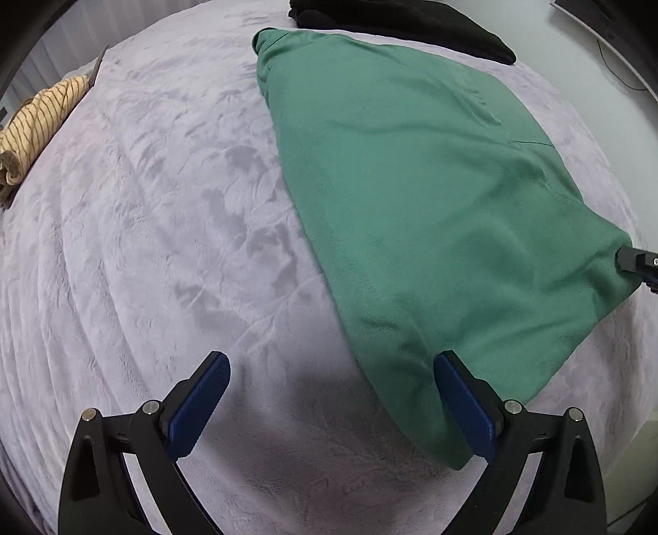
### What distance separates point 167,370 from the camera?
12.4 centimeters

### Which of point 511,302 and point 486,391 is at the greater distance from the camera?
Point 511,302

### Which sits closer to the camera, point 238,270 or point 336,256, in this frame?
Point 336,256

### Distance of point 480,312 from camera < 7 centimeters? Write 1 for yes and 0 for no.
0

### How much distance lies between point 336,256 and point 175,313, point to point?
10.4 centimeters

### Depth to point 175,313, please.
13.6 centimeters

